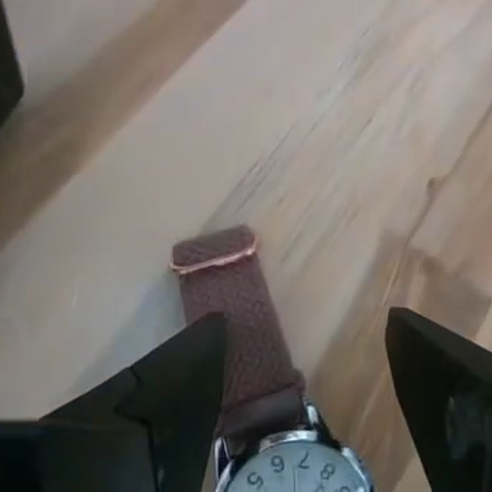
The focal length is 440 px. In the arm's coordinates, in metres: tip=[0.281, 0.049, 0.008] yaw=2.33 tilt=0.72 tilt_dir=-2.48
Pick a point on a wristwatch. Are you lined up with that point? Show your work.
Wristwatch: pixel (248, 358)
Spot straight below the gripper: (300, 341)
Error right in the picture ~ -0.015 m
Error up in the picture ~ -0.007 m
Picture right, in the arm's axes = (cos(yaw), sin(yaw)) = (cos(2.33), sin(2.33)) = (-0.688, 0.725)
Picture up, in the arm's axes = (-sin(yaw), cos(yaw)) = (-0.725, -0.688)
Move = error right * picture right + error up * picture up = -0.015 * (-0.688, 0.725) + (-0.007) * (-0.725, -0.688) = (0.015, -0.006) m
Target = tip + move = (0.281, 0.049) + (0.015, -0.006) = (0.296, 0.043) m
Length of the move = sqrt(0.015**2 + (-0.006)**2) = 0.016 m
Lined up (within 0.02 m)? 0.016 < 0.02, so yes
